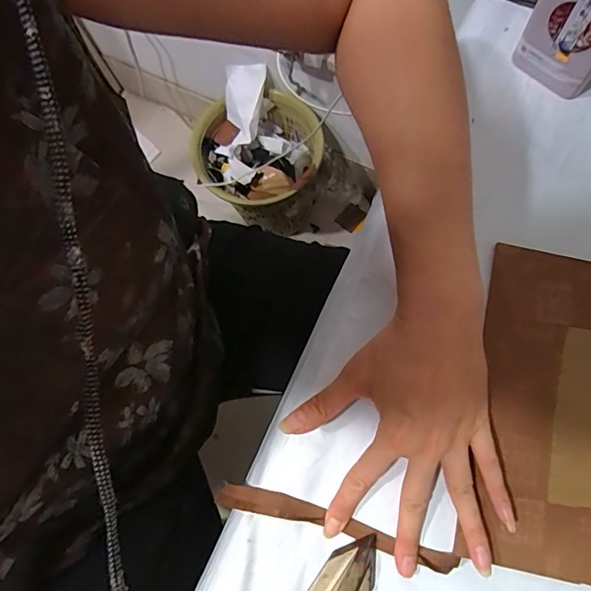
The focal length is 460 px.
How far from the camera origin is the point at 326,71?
0.789 meters

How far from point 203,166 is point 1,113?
766 millimetres

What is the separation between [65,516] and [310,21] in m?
0.430

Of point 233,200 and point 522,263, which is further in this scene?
point 233,200

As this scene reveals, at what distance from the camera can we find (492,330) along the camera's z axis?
0.334m

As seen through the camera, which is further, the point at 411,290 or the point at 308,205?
the point at 308,205

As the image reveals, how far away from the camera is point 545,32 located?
35.1 cm

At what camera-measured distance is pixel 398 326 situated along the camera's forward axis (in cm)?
28.1

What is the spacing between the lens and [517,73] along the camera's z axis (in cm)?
39.8

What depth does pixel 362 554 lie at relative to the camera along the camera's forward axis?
0.303m

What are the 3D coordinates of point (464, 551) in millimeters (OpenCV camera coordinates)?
(117, 176, 301)

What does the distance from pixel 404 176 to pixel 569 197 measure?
0.183m

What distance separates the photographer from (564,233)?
34.9 centimetres

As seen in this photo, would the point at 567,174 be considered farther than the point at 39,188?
Yes

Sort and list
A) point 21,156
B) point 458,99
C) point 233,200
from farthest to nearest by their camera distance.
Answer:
point 233,200, point 458,99, point 21,156

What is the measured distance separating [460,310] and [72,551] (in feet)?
1.278

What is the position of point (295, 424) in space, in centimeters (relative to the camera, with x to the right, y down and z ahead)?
(0.2, 8.6, 30.9)

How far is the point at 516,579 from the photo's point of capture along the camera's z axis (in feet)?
0.963

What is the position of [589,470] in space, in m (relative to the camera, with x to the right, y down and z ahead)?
(0.212, 0.126, 0.305)

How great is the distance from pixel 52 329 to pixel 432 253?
0.695 ft

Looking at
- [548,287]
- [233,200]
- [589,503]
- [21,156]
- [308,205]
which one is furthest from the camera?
[308,205]

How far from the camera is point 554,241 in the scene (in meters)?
0.348

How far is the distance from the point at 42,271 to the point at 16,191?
0.131 ft
